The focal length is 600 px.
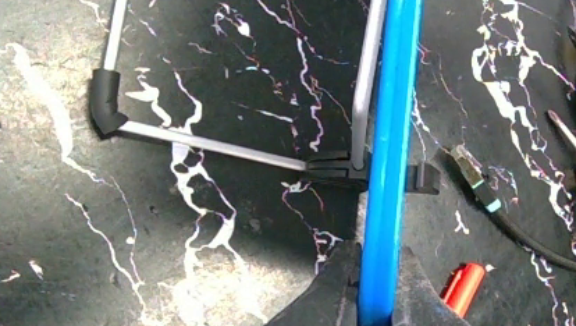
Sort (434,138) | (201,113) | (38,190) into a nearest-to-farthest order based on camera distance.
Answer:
(38,190)
(201,113)
(434,138)

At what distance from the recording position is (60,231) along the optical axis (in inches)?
10.32

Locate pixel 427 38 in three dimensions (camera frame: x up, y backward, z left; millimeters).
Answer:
(72, -342, -82)

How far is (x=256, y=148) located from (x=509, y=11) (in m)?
0.192

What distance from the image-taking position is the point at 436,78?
34.1 centimetres

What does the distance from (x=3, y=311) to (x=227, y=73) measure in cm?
13.7

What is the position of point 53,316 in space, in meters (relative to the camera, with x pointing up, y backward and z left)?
(-0.063, -0.259, 0.094)

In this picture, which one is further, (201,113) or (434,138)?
(434,138)

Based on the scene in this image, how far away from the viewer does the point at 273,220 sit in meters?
0.298

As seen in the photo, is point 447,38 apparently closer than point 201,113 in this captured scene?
No

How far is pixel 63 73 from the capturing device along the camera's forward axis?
267mm

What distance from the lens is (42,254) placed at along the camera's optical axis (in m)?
0.259

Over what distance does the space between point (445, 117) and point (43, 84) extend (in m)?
0.206

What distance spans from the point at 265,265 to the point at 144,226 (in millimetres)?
59

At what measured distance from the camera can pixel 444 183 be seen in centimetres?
33.9

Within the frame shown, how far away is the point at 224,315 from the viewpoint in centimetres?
28.6

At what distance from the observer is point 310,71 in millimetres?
311

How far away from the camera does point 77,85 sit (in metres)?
0.269

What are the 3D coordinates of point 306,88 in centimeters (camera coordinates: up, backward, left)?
(3.8, -31.0, -1.1)

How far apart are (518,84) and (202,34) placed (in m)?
0.200

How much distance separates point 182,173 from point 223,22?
7.4 centimetres

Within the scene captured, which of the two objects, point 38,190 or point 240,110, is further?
point 240,110

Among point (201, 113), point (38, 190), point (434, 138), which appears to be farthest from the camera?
point (434, 138)
